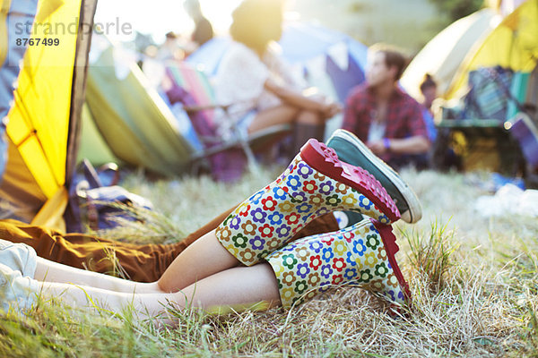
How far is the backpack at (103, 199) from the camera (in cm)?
155.7
